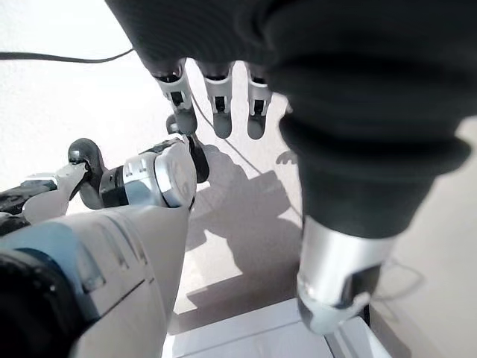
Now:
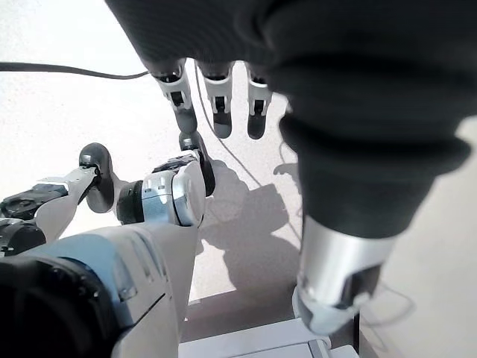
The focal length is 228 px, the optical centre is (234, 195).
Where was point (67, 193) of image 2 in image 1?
[56, 187]
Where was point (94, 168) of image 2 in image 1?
[84, 164]
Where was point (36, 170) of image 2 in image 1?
[29, 170]
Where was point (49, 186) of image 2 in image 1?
[37, 181]
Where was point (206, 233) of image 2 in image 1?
[206, 219]
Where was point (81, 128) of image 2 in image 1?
[68, 123]
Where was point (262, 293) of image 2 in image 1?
[268, 275]
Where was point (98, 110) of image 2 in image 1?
[83, 103]
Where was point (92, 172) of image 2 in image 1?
[82, 168]
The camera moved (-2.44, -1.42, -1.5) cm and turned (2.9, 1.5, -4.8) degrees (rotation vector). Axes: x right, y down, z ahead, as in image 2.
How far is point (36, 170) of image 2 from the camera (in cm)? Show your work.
Match in image 1: (29, 170)
Lens distortion: too large to triangulate
Depth by eye ~ 63.9 cm
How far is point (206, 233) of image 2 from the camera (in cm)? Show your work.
Match in image 1: (206, 219)
Lens distortion: small
With the camera's turn undone = (206, 219) rotated by (-2.9, -1.5, 4.8) degrees = (197, 228)
Shift in x = 197 - 206 = -9 px, too small to triangulate
Depth by eye ~ 72.4 cm
